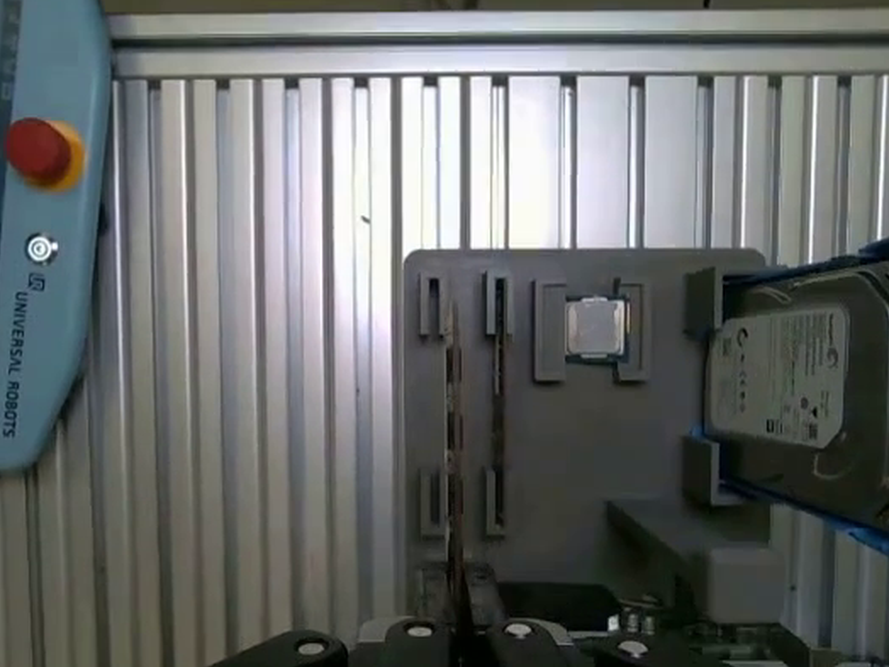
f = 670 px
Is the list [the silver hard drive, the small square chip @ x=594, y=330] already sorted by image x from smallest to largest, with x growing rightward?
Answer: no
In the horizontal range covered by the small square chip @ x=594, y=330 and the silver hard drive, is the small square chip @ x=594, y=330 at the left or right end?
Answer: left
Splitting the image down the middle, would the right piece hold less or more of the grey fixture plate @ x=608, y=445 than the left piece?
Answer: more
